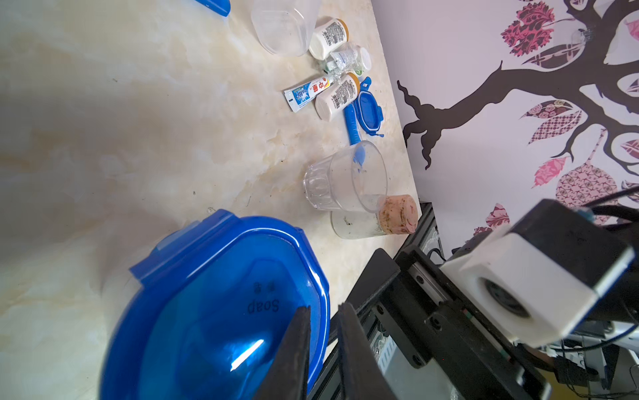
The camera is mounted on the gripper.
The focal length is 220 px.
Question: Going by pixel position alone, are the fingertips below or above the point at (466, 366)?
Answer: above

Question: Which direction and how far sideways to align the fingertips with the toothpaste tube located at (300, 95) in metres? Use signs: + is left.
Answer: 0.031

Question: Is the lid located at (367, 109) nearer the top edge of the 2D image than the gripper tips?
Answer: yes

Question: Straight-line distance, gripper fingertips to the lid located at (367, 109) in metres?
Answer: 0.448

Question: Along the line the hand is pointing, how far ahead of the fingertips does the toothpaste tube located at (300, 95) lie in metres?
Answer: 0.283

